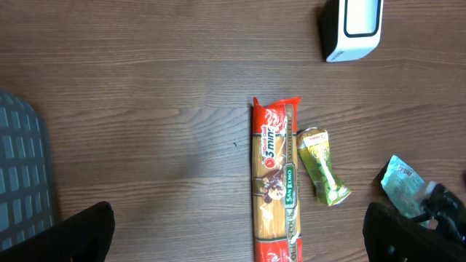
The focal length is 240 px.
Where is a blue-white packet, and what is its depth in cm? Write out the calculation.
Pixel: (402, 182)
Opposite edges: (391, 201), (417, 174)
Apparent size = sqrt((417 - 391)^2 + (201 - 174)^2) = 37 px
Physical size ≈ 7.7 cm
Distance = focal length * physical size / apparent size = 240 * 7.7 / 37 = 49.9 cm
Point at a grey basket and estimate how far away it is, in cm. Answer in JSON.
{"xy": [28, 195], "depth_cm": 28.8}
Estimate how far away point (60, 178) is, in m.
0.38
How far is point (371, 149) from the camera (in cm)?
48.4
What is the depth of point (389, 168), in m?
0.48
